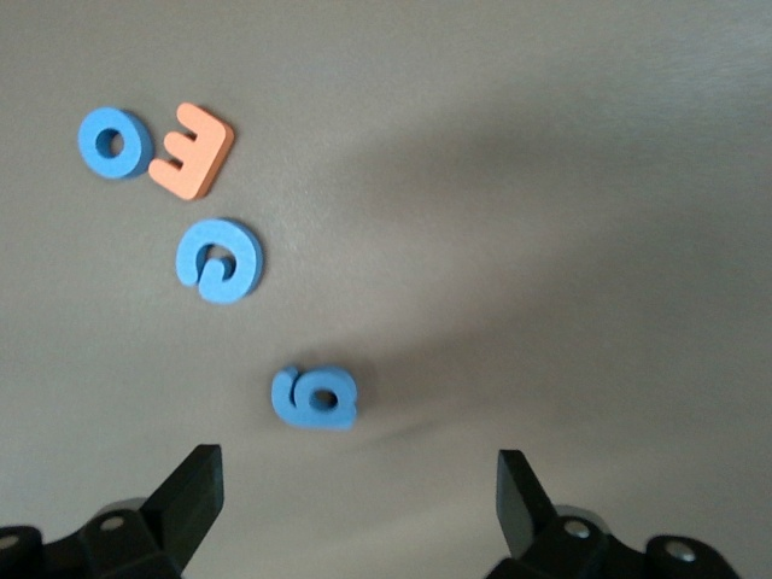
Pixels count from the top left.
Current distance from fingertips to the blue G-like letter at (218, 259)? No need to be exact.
4 in.
